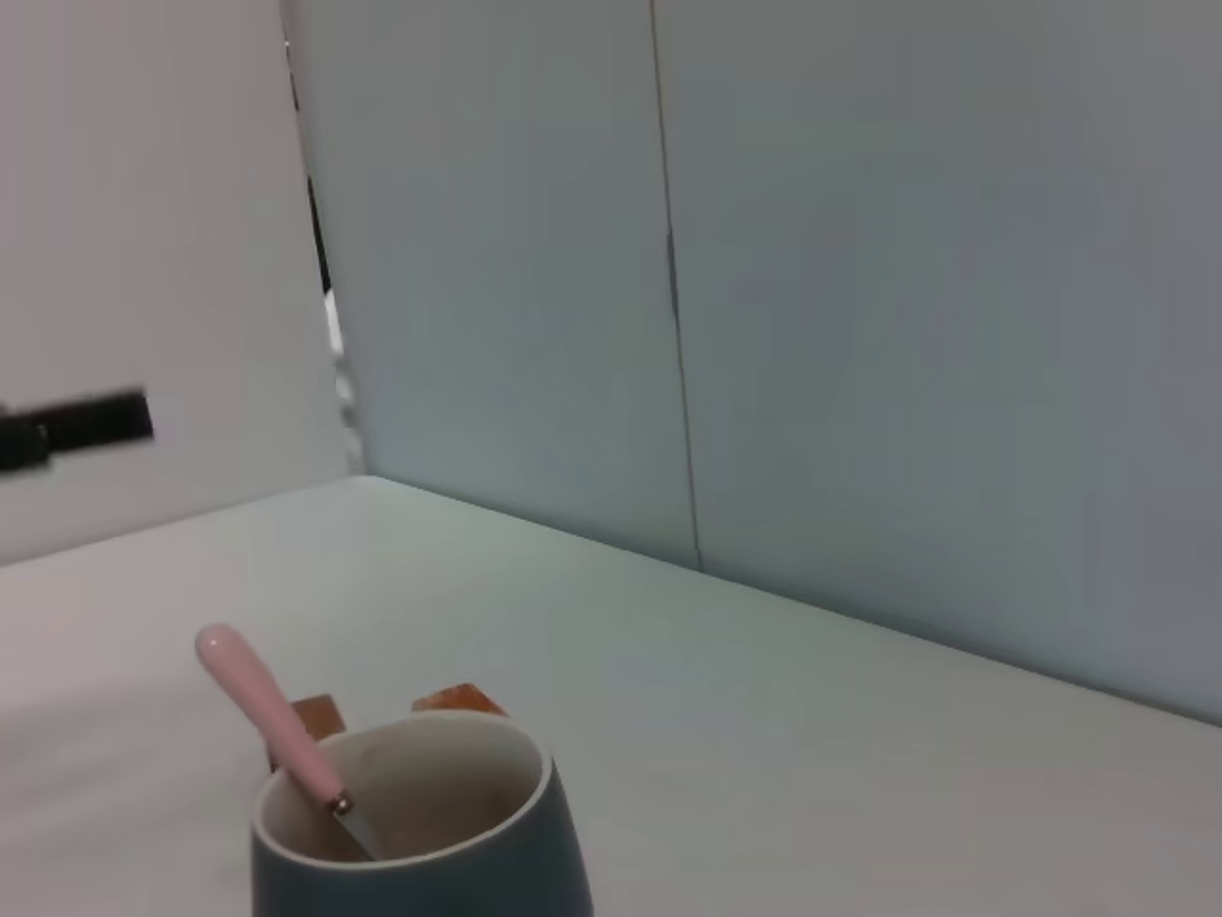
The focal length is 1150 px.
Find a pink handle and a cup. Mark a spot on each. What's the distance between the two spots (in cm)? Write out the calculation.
Pink handle: at (281, 726), depth ≈ 31.3 cm
Cup: at (455, 788), depth ≈ 32.7 cm
Difference across the image ≈ 4.9 cm
Depth difference = 32.7 − 31.3 = 1.4 cm
Total distance = √(difference across the image² + depth difference²) = √(4.9² + 1.4²) = 5.1 cm
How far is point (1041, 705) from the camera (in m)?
0.508
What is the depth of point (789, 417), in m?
0.624
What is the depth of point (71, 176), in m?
0.826
